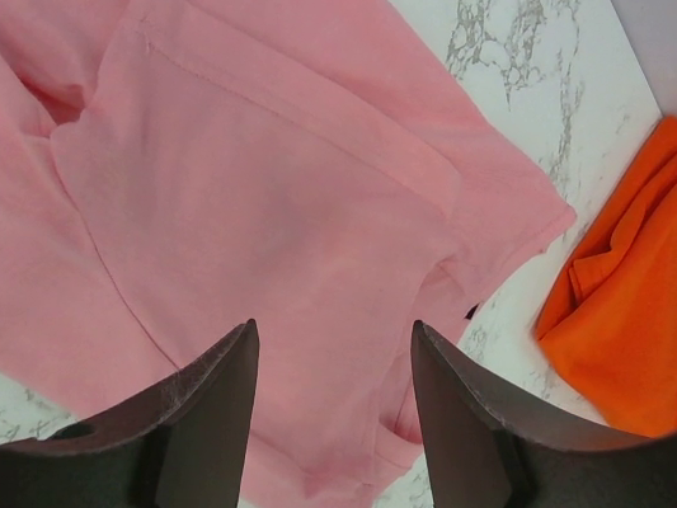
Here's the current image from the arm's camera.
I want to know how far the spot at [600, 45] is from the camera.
The range from the camera to the spot at [600, 45] is 32 cm.

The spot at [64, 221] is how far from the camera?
From the lens, the spot at [64, 221] is about 18 cm away.

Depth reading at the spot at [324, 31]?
From the viewpoint of this photo, the spot at [324, 31] is 22 cm away.

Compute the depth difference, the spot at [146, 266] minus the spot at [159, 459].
From the camera, the spot at [146, 266] is more distant than the spot at [159, 459] by 13 cm.

